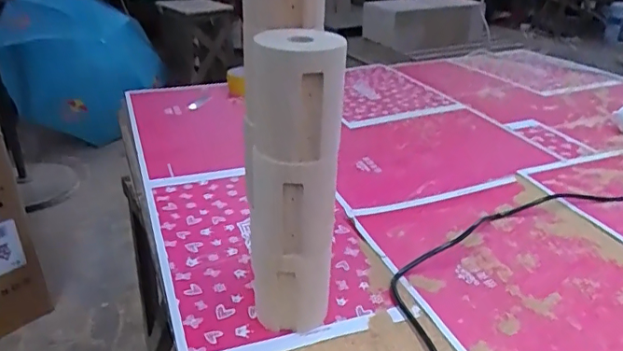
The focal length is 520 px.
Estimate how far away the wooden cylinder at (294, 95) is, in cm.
47.7
